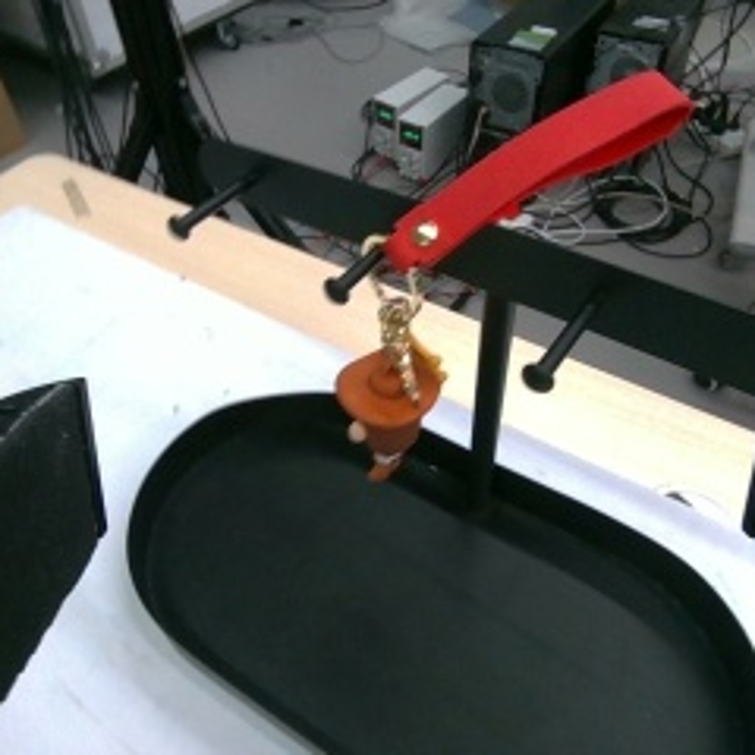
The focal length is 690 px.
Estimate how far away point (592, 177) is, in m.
1.549
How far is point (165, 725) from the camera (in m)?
0.298
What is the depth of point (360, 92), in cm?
196.0
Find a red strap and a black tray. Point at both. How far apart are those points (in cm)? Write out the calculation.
Red strap: at (611, 124), depth ≈ 18.9 cm
Black tray: at (426, 627), depth ≈ 31.8 cm
Gap in the image plane ≈ 19.0 cm
Depth gap = 31.8 − 18.9 = 12.9 cm
Straight-line distance = √(gap in the image plane² + depth gap²) = √(19.0² + 12.9²) = 23.0 cm
